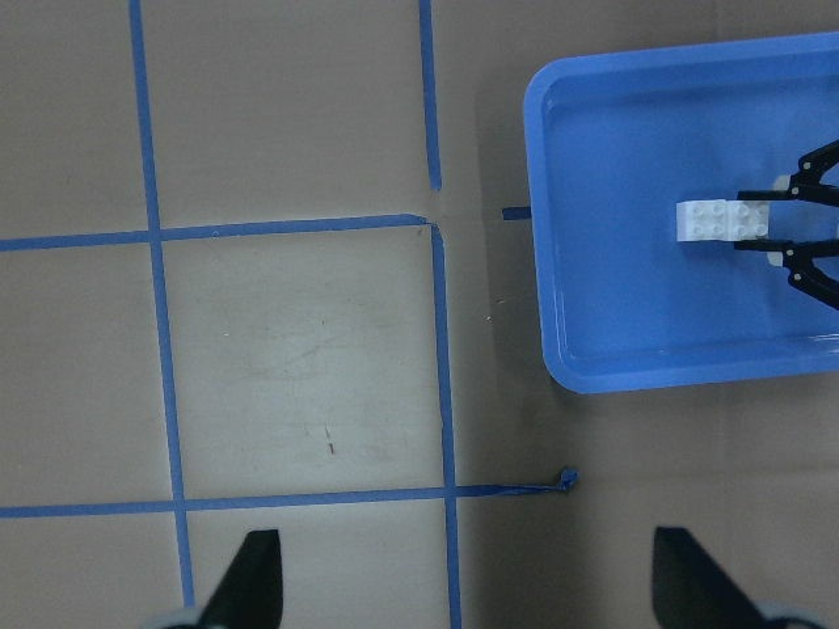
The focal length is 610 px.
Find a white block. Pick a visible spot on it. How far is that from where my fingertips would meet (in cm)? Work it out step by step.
Where the fingertips would meet: pixel (469, 534), depth ~ 16.0 cm
White block: pixel (717, 219), depth ~ 49.1 cm
Ahead = object depth - fingertip depth = 49.1 - 16.0 = 33.1 cm
Right of the fingertips ~ 22.5 cm
Down from the fingertips ~ -13.5 cm
Straight-line distance = sqrt(ahead**2 + right**2 + down**2) = sqrt(33.1**2 + 22.5**2 + (-13.5)**2) = 42.2 cm
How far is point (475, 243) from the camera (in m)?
0.519
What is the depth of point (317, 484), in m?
0.540
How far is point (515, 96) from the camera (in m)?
0.507
